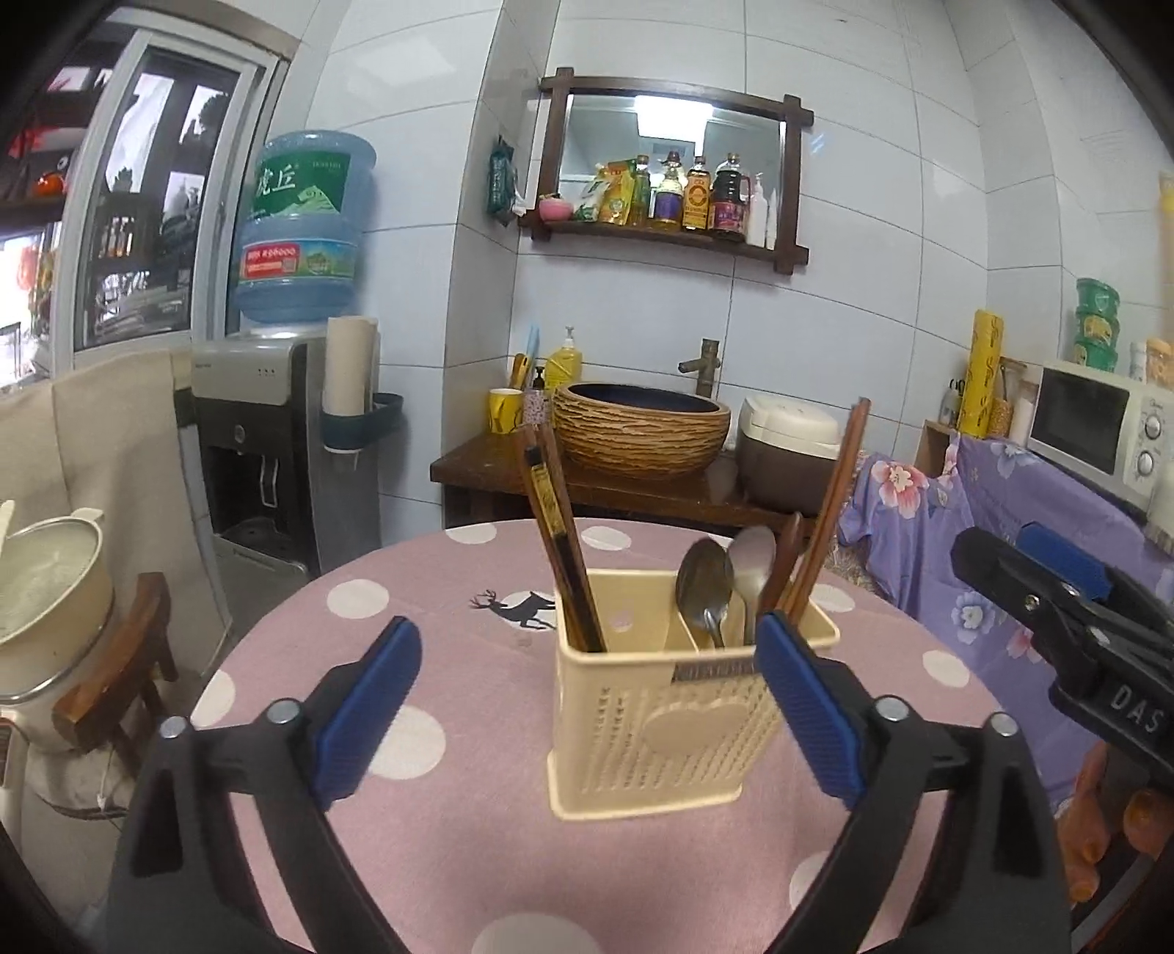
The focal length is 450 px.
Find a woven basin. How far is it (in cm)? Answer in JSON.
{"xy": [617, 428], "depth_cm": 81.2}
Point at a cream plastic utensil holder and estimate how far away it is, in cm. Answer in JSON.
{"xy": [662, 723], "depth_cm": 19.6}
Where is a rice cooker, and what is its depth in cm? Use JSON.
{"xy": [789, 442], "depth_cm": 71.8}
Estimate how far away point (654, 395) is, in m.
1.085
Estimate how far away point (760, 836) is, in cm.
21.6
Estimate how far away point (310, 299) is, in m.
0.650
